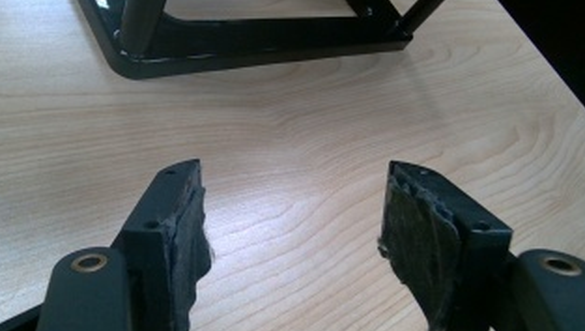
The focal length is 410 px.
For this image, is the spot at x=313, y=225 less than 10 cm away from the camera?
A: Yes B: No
B

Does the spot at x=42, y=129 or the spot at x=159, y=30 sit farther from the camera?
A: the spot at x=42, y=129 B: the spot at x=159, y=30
B

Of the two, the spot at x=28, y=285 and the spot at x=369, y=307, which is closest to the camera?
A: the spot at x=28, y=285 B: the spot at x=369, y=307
A

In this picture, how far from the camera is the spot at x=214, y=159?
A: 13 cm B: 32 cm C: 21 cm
C

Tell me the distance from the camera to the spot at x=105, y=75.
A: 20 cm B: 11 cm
A

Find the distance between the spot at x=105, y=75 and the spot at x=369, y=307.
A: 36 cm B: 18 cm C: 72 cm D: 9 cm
B

